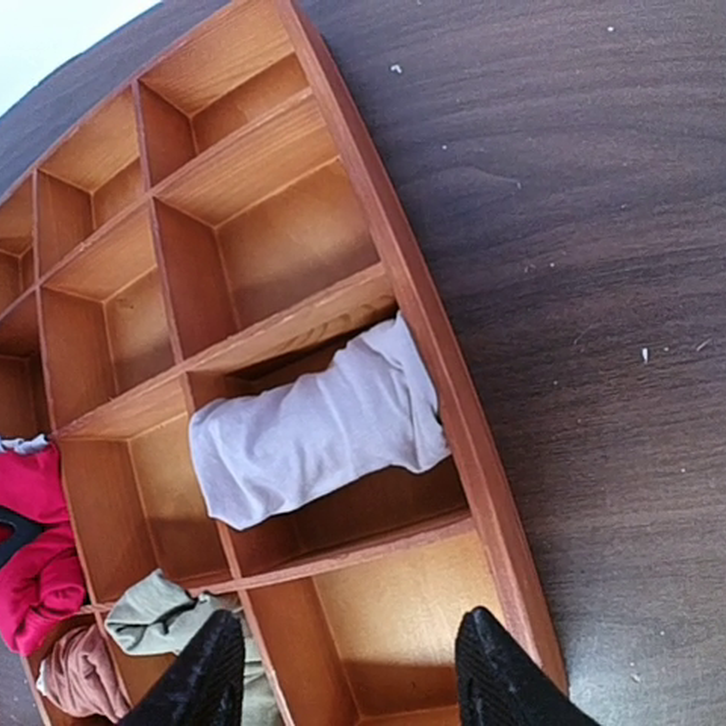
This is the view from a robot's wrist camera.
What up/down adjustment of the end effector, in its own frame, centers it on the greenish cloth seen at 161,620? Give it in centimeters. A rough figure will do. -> It's 7 cm down in the gripper's frame.
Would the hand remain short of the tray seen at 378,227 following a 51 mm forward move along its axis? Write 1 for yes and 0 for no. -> 1
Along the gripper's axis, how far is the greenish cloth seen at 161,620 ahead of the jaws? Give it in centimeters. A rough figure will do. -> About 5 cm along the axis.
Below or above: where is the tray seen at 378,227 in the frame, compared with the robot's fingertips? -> In the frame, the tray seen at 378,227 is above the robot's fingertips.
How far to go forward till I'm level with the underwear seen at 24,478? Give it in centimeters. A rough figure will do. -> Something like 11 cm.
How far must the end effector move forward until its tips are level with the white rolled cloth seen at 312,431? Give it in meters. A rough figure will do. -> The white rolled cloth seen at 312,431: 0.08 m.
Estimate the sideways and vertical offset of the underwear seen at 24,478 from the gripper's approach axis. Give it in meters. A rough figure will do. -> Move the gripper 0.15 m left and 0.05 m down.
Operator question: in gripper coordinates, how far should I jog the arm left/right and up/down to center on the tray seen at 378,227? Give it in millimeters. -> To center the tray seen at 378,227 on the tool axis, the gripper moves 10 mm right and 62 mm up.
